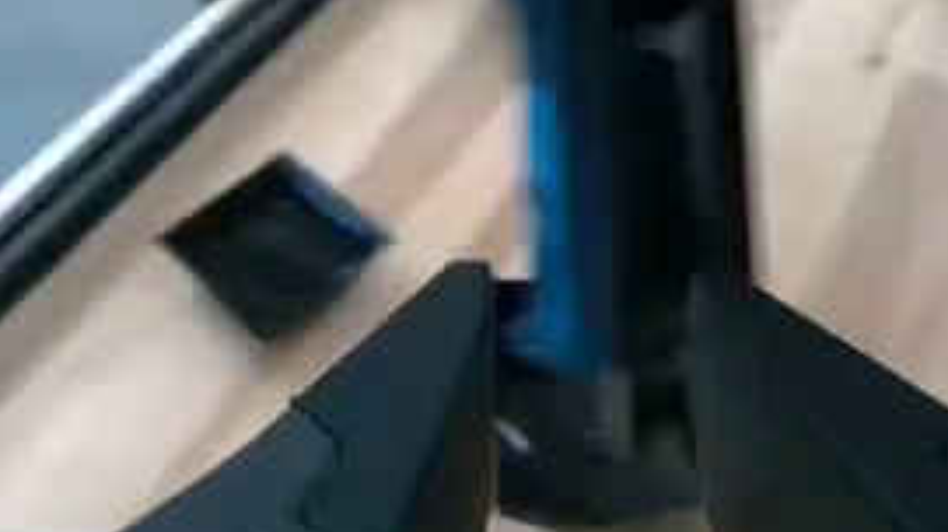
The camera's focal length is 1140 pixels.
Prompt: gripper aperture needed for the rim plate?
1) 11.7 cm 2) 3.0 cm 3) 5.9 cm 4) 23.1 cm
Response: 3) 5.9 cm

